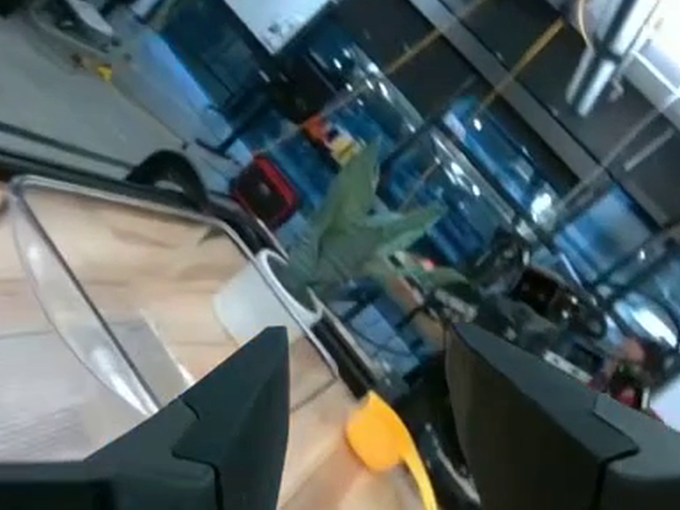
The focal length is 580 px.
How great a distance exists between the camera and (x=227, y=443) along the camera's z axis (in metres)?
0.062

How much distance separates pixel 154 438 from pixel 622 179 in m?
4.041

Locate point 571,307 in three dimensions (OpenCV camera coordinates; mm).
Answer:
(254, 58, 641)

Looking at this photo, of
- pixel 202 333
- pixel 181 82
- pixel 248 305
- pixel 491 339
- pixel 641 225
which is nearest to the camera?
pixel 491 339

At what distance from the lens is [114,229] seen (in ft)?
1.755

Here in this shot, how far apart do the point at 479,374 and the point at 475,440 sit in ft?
0.036

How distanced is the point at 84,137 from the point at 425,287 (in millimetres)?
2729

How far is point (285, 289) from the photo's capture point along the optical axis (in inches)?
23.58

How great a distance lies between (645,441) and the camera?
6.4 centimetres

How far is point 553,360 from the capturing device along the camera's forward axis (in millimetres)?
591

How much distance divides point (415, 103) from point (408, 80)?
16.2cm

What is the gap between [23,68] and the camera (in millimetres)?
2852

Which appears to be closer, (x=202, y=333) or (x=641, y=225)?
(x=202, y=333)

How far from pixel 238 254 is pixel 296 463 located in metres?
0.341

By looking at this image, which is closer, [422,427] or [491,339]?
[491,339]

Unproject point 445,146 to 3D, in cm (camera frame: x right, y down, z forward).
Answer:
(69.5, -72.3, 383.8)

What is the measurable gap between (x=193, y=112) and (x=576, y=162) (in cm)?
264.0

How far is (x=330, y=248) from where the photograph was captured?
0.587 metres

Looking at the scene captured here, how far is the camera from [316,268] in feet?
1.962

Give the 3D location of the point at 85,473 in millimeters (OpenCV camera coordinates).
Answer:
(-16, 14, 35)

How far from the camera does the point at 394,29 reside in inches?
151.91

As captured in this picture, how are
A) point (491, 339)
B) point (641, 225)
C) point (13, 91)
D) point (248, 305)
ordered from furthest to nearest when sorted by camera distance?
point (641, 225), point (13, 91), point (248, 305), point (491, 339)

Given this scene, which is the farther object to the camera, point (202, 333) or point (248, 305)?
point (248, 305)
